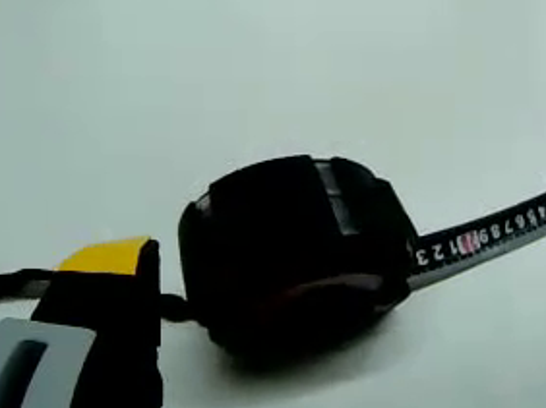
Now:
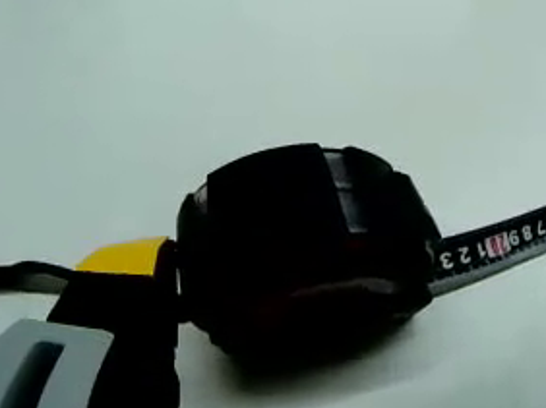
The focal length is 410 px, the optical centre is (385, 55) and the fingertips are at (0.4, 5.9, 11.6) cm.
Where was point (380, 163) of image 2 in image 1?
[364, 171]
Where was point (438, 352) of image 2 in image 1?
[417, 343]
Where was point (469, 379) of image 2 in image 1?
[447, 368]
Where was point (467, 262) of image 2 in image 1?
[441, 258]
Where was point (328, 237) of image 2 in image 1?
[321, 239]
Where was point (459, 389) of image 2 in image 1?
[438, 377]
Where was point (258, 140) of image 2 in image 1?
[247, 145]
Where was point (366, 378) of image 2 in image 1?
[349, 369]
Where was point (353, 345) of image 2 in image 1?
[337, 337]
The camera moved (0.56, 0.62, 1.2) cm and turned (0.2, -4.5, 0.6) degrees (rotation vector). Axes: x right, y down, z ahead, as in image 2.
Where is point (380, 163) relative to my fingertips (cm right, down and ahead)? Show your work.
Same point in image 1: (364, 171)
Lens distortion: small
With the camera's turn undone = (364, 171) rotated by (-0.2, 4.5, -0.6) degrees = (397, 172)
Shift in x = 397 - 380 = 17 px
Pixels from centre = 397 - 385 = 12 px
Depth = (focal length * move right - pixels from centre * move ahead) / shift = (410 * 0.56 - 12 * 1.2) / 17 = (229.6 - 14.4) / 17 = 215.2 / 17 = 12.7 cm
Right of the camera = (x - centre x) * depth / focal length = (380 - 385) * 12.7 / 410 = -0.2 cm
Down from the camera = (y - centre y) * depth / focal length = (163 - 55) * 12.7 / 410 = 3.3 cm
Offset = (right, down, depth) - fingertips = (-0.2, 3.3, 12.7) - (0.4, 5.9, 11.6) = (-0.6, -2.6, 1.1) cm
Would the fingertips close on that exact spot? no
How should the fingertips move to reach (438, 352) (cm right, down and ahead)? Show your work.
Same point in image 1: (417, 343)
Lens distortion: too large to triangulate
Depth: about 13.9 cm
Right of the camera: about 2.3 cm
Down from the camera: about 12.6 cm
Offset = (right, down, depth) - fingertips = (2.3, 12.6, 13.9) - (0.4, 5.9, 11.6) = (1.9, 6.7, 2.3) cm
Would the fingertips close on that exact spot? no
